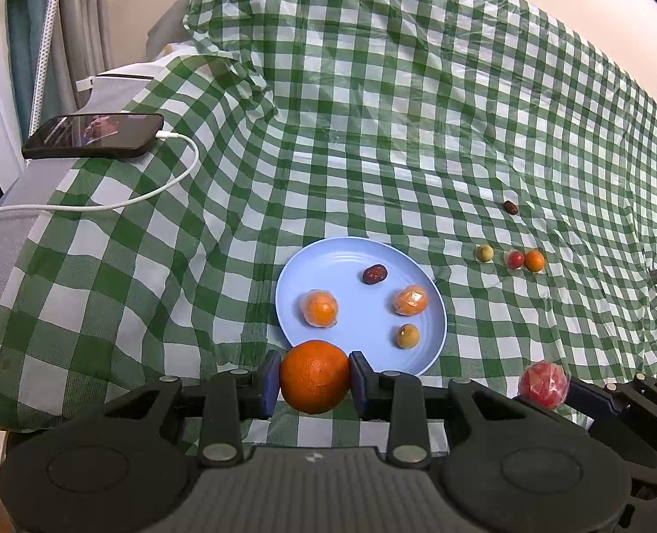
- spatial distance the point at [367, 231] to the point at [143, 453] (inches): 17.2
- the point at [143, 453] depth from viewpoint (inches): 2.0
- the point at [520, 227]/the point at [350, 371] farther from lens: point at [520, 227]
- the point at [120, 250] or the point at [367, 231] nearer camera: point at [120, 250]
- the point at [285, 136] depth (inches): 22.5
